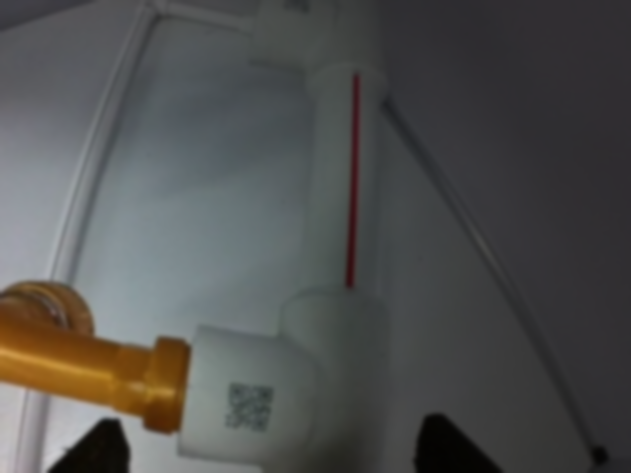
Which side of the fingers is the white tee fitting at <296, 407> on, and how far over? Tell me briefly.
Maybe 0.3 cm to the right.
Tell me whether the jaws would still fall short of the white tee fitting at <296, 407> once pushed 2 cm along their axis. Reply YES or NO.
NO
